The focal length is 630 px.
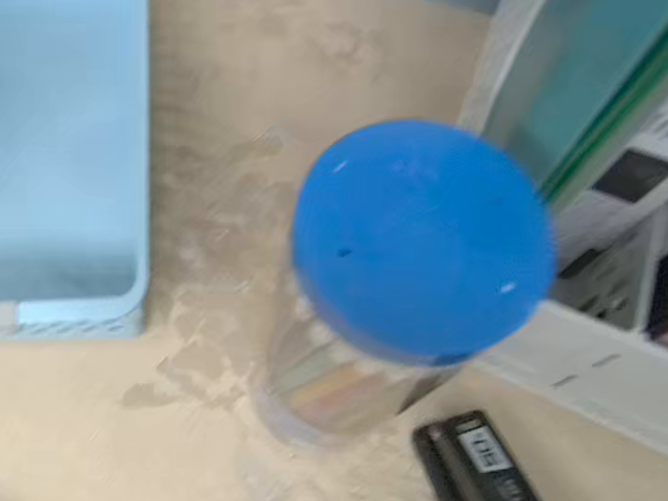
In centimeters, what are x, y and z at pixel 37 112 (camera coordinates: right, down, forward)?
(-21.1, -9.4, 41.6)

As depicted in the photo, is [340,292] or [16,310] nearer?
[340,292]

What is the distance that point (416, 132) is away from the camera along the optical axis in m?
0.207

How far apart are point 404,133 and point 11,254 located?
0.284 m

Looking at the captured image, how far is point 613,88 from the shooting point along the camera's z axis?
0.219 meters

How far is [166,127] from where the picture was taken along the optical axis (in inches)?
17.11

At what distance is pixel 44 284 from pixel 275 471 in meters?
0.174

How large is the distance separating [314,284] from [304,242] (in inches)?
0.47

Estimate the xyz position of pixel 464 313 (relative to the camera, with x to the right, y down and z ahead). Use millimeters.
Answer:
(31, 15, 189)

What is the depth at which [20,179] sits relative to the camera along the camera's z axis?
1.294 ft

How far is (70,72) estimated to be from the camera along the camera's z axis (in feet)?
1.426

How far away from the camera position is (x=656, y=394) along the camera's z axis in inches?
14.02

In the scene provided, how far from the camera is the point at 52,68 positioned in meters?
0.434

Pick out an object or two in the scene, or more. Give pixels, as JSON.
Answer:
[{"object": "clear blue-lidded cylinder", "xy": [421, 239]}]

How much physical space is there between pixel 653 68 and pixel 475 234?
2.74 inches

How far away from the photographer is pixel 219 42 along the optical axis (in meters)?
0.472
